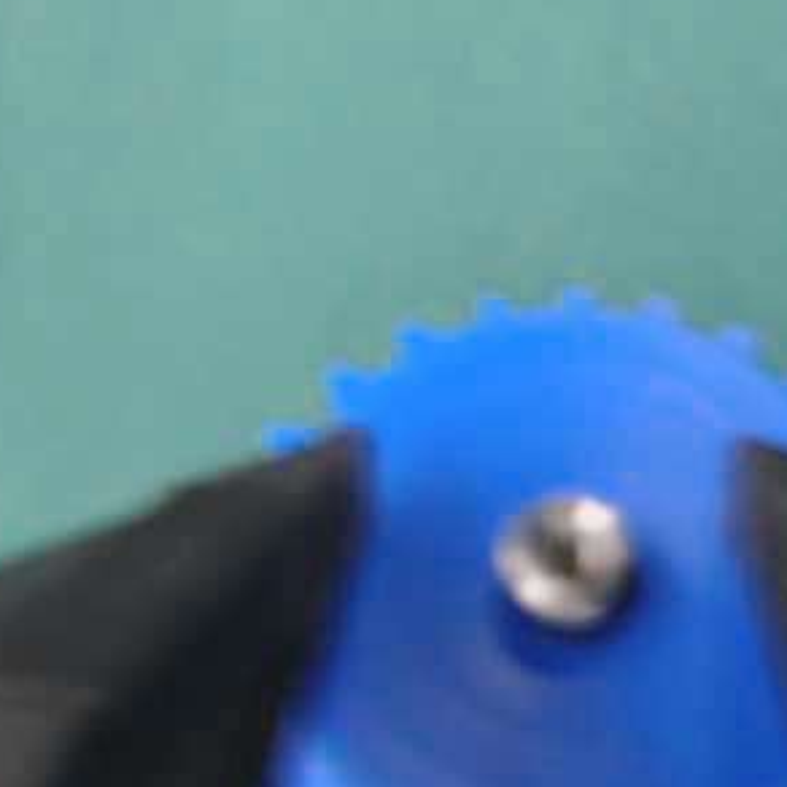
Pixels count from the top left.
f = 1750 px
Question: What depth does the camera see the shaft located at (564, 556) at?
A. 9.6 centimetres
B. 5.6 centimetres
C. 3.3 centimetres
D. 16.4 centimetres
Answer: D

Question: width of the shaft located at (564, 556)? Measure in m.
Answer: 0.013 metres

